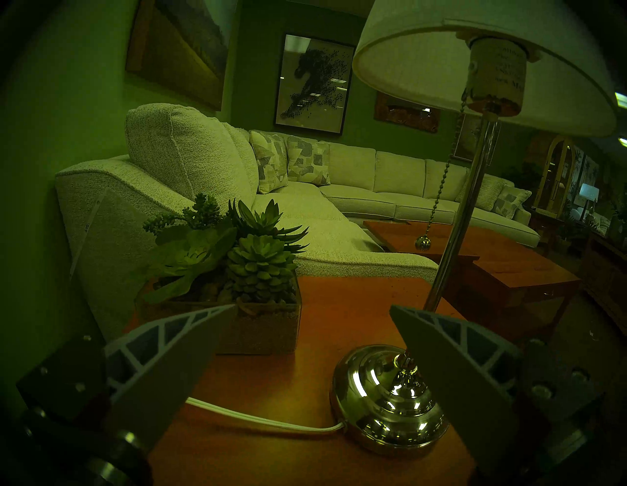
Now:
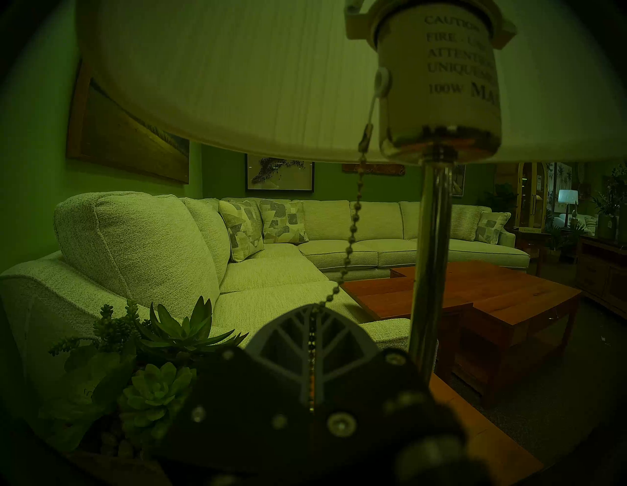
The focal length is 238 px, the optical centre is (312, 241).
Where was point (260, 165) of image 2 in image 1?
[291, 100]
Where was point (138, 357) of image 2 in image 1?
[237, 230]
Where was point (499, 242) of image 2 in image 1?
[514, 218]
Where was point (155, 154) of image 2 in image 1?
[197, 77]
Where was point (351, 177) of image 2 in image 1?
[381, 126]
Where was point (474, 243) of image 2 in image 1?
[490, 214]
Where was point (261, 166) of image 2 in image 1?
[291, 101]
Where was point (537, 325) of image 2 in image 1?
[532, 296]
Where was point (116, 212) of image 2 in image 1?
[188, 123]
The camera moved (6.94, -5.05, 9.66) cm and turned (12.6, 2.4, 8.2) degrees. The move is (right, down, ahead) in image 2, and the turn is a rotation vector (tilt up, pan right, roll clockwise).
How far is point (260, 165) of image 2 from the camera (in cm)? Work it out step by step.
Same point in image 1: (291, 100)
Lens distortion: small
Without the rotation = (291, 100) rotated by (-12.6, -2.4, -8.2) degrees = (269, 167)
Shift in x = 269 − 260 = 9 px, too small to triangulate
Estimated depth ≈ 261.9 cm
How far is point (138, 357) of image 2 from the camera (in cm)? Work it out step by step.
Same point in image 1: (237, 230)
Lens distortion: too large to triangulate
Estimated depth ≈ 22.0 cm
